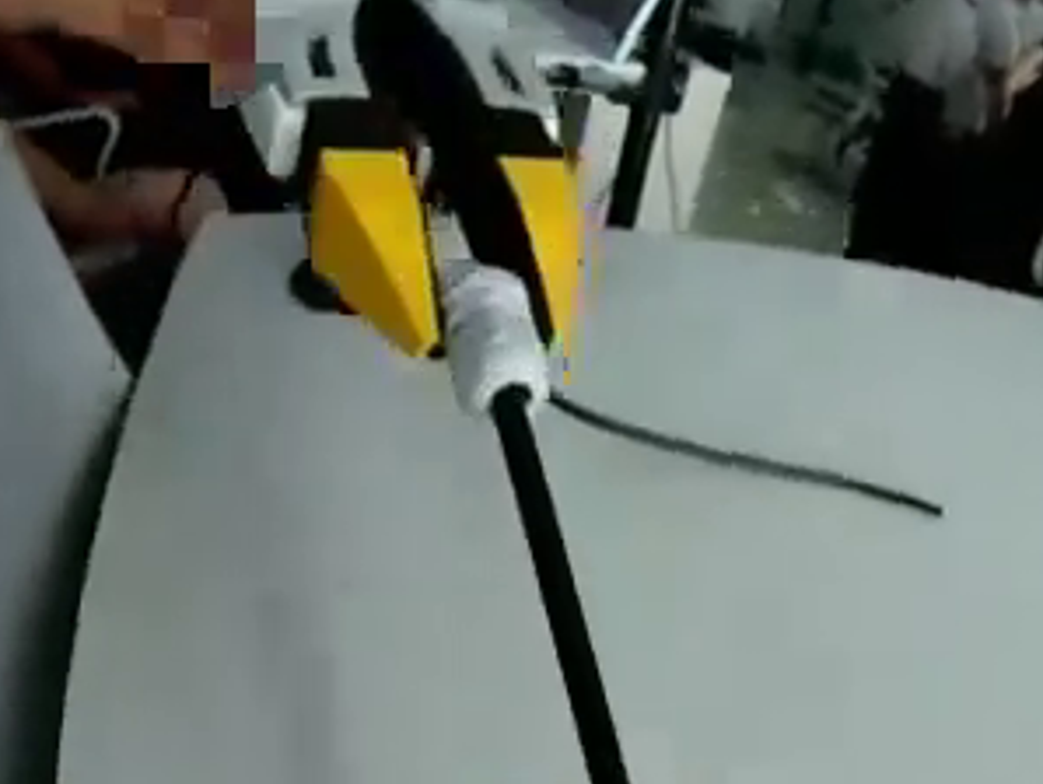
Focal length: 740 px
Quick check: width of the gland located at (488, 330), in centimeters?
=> 2 centimeters.
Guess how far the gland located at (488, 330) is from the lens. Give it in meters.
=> 0.14 meters.
